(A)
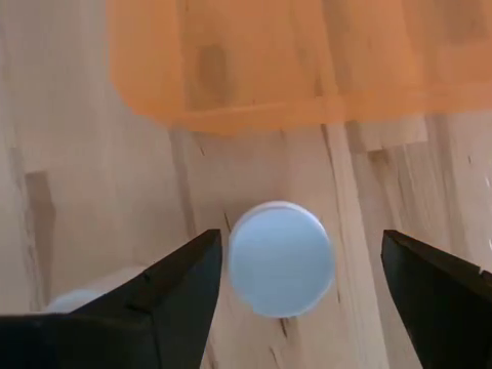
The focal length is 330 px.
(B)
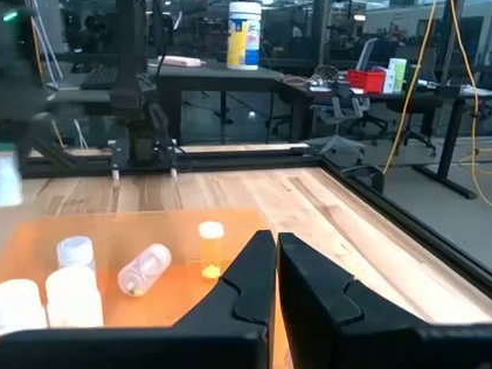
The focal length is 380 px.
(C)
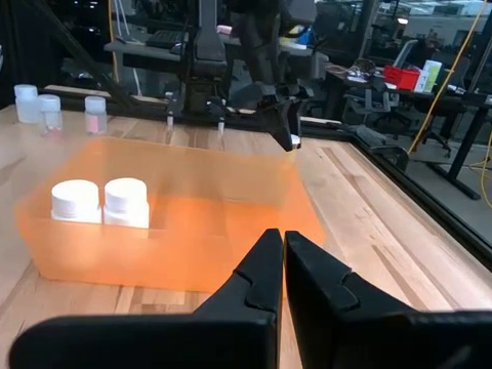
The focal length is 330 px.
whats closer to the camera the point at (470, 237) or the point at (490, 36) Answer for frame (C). The point at (470, 237)
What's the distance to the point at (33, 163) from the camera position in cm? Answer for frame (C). Roughly 47.3cm
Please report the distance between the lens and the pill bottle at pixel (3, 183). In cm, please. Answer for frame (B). Roughly 43.1cm
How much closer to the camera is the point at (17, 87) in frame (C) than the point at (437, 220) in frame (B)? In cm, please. 196.1cm
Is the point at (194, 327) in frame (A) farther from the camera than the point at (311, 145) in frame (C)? No
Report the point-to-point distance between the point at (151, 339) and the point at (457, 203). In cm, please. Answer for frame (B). Roughly 321.2cm
